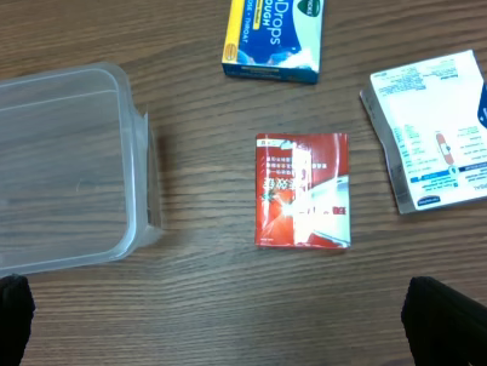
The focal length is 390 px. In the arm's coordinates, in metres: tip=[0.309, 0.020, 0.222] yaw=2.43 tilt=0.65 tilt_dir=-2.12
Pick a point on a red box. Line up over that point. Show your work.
Red box: pixel (301, 189)
Where the gripper would land: (248, 259)
Error right in the image ≈ 0.041 m
Error up in the image ≈ 0.053 m
Image right, in the arm's axes = (cos(yaw), sin(yaw)) = (cos(2.43), sin(2.43)) = (-0.757, 0.653)
Image up, in the arm's axes = (-sin(yaw), cos(yaw)) = (-0.653, -0.757)
Move = error right × image right + error up × image up = 0.041 × (-0.757, 0.653) + 0.053 × (-0.653, -0.757) = (-0.066, -0.013) m
New position = tip + move = (0.309, 0.020) + (-0.066, -0.013) = (0.243, 0.007) m
Distance to move = √((-0.066)² + (-0.013)²) = 0.067 m
Already lined up (within 0.02 m)? 0.067 ≥ 0.02, so no
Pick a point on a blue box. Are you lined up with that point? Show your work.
Blue box: pixel (276, 15)
Where the gripper would land: (248, 259)
Error right in the image ≈ 0.028 m
Error up in the image ≈ 0.201 m
Image right, in the arm's axes = (cos(yaw), sin(yaw)) = (cos(2.43), sin(2.43)) = (-0.757, 0.653)
Image up, in the arm's axes = (-sin(yaw), cos(yaw)) = (-0.653, -0.757)
Move = error right × image right + error up × image up = 0.028 × (-0.757, 0.653) + 0.201 × (-0.653, -0.757) = (-0.152, -0.134) m
New position = tip + move = (0.309, 0.020) + (-0.152, -0.134) = (0.157, -0.114) m
Distance to move = √((-0.152)² + (-0.134)²) = 0.203 m
Lined up (within 0.02 m)? 0.203 ≥ 0.02, so no
